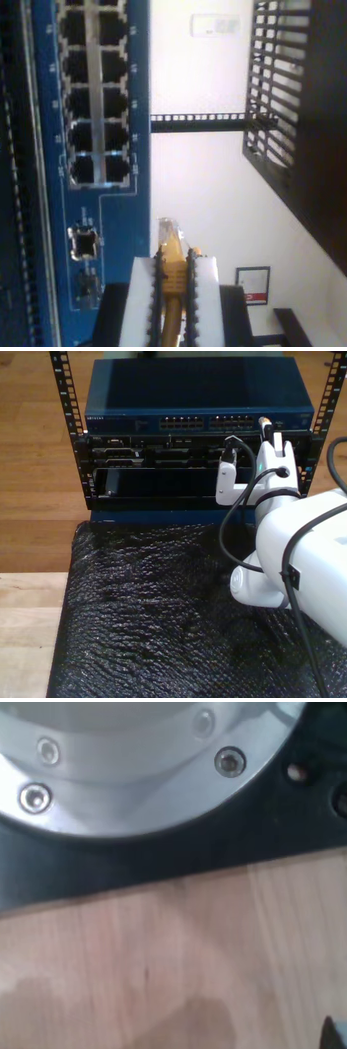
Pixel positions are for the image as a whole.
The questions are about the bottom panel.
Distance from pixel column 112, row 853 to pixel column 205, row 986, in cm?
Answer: The distance separating pixel column 205, row 986 and pixel column 112, row 853 is roughly 4.5 centimeters.
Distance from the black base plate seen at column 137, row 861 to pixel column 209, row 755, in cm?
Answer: The distance separating pixel column 209, row 755 and the black base plate seen at column 137, row 861 is roughly 3.5 centimeters.
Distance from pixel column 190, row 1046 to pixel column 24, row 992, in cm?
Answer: The distance separating pixel column 24, row 992 and pixel column 190, row 1046 is roughly 4.9 centimeters.
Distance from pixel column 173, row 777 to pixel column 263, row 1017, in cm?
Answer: The distance separating pixel column 263, row 1017 and pixel column 173, row 777 is roughly 7.0 centimeters.
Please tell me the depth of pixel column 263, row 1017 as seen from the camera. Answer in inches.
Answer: The range from the camera to pixel column 263, row 1017 is 6.8 inches.
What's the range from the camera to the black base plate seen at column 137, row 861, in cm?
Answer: The black base plate seen at column 137, row 861 lies at roughly 17.4 centimeters from the camera.
